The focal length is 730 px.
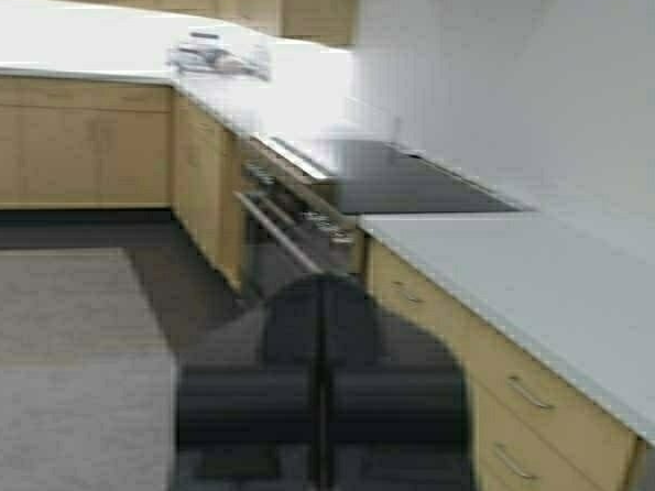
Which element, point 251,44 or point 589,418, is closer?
point 589,418

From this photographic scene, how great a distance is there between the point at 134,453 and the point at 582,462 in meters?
1.233

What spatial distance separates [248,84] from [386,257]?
201.0cm

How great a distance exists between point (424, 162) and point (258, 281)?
67.0 centimetres

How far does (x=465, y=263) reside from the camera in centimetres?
150.3

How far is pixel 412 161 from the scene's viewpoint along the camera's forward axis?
237.3 centimetres

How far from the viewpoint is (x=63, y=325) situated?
99.69 inches

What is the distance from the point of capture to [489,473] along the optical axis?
4.505 feet

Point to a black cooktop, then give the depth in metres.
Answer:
(395, 175), 2.172 metres

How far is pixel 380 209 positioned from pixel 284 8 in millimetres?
1202

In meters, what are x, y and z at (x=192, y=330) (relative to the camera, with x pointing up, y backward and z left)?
(-0.304, -2.601, 0.482)

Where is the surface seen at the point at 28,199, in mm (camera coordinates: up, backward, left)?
(204, -3287, 1339)

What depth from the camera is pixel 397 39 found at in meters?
2.549

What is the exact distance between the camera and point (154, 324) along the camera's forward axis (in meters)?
2.613

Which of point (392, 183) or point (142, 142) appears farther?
point (142, 142)

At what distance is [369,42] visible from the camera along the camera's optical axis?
2738 millimetres

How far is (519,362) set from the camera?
1.268 meters

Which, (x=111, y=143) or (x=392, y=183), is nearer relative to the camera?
(x=392, y=183)
